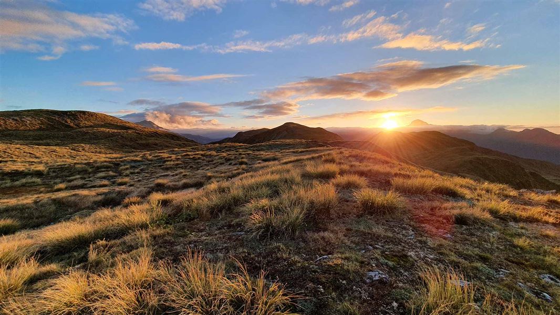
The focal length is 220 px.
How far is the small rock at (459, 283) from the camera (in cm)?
280.5
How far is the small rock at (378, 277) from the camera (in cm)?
292.2
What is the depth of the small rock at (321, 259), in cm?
334.6
